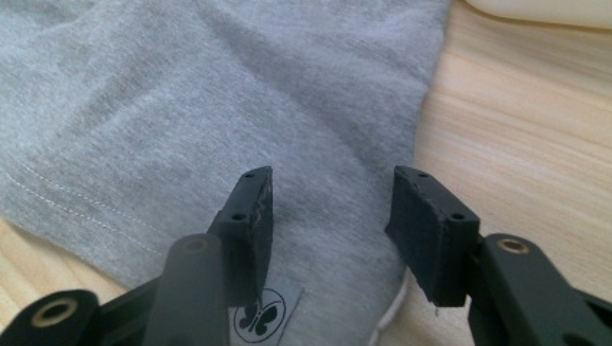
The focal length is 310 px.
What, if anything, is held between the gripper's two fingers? Nothing; the fingers are open
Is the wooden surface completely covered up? No, parts of the wooden surface are still visible.
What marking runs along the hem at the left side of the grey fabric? Two parallel lines of pale stitching run along the hem.
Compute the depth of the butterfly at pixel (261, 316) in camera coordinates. 9.5 cm
